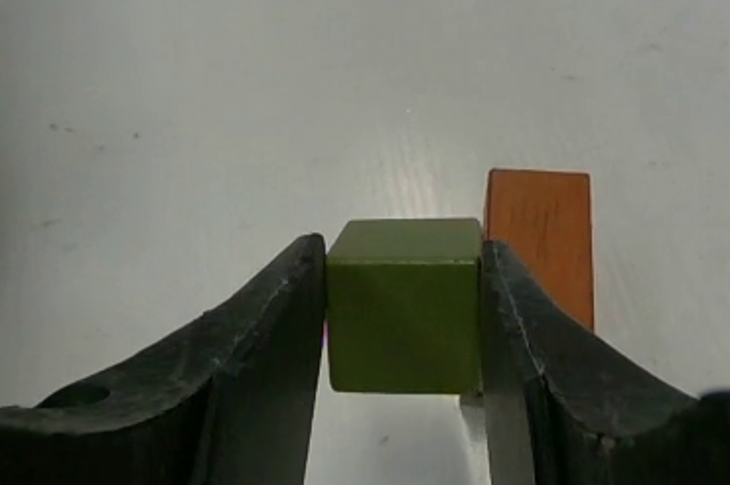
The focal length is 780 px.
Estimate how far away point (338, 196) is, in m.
0.306
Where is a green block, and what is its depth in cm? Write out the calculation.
Position in the image: (403, 275)
Edge pixels: (404, 219), (404, 391)
Apparent size = 391 - 219 = 172 px
Real size ≈ 3.5 cm
Distance = focal length × real size / apparent size = 780 × 3.5 / 172 = 15.9 cm
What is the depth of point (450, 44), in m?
0.338
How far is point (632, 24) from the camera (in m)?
0.340
